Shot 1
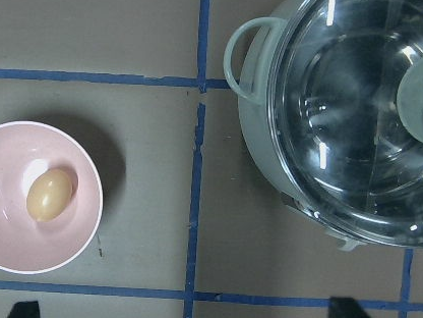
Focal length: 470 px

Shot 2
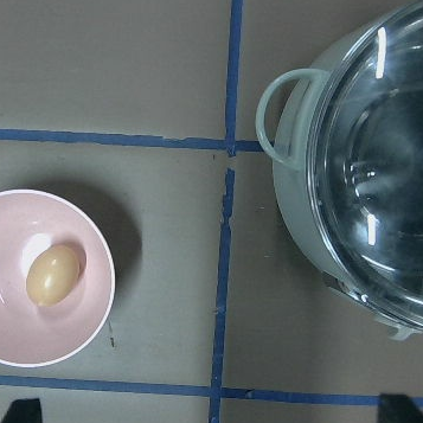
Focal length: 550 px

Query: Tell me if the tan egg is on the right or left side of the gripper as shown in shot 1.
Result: left
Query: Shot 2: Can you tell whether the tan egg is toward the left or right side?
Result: left
